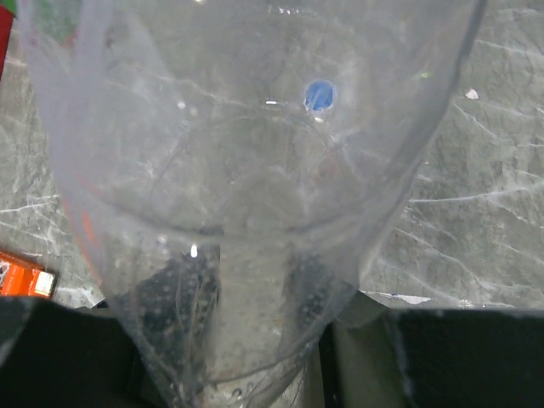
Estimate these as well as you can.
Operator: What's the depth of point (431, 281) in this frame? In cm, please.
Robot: The depth is 26.6 cm.
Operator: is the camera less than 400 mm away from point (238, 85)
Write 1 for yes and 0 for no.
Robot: 1
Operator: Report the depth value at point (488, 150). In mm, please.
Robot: The depth is 269 mm.
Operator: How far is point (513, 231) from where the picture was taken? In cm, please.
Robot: About 25.5 cm from the camera.
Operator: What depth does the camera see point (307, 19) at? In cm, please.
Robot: Depth: 32.3 cm.
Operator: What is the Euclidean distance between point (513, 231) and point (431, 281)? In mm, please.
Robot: Somewhere around 73 mm.
